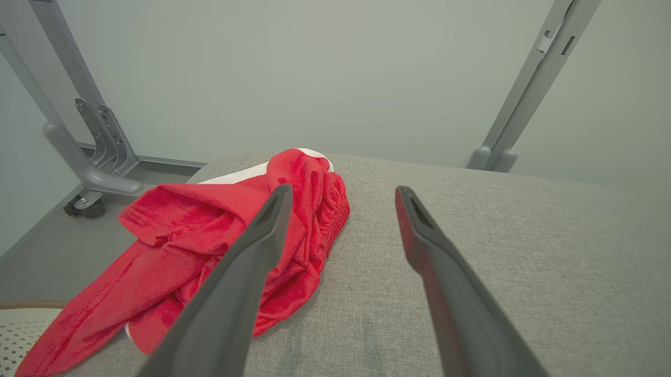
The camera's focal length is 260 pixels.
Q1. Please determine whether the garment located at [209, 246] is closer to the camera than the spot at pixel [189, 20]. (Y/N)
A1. Y

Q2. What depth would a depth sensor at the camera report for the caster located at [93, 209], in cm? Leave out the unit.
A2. 67.5

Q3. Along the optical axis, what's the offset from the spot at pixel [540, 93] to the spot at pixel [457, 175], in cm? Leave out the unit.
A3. -20.4

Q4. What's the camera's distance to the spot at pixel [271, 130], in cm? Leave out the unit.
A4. 66.5

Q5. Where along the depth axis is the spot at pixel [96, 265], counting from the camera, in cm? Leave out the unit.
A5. 58.5

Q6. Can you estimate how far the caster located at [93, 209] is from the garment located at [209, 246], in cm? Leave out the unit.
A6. 78.1

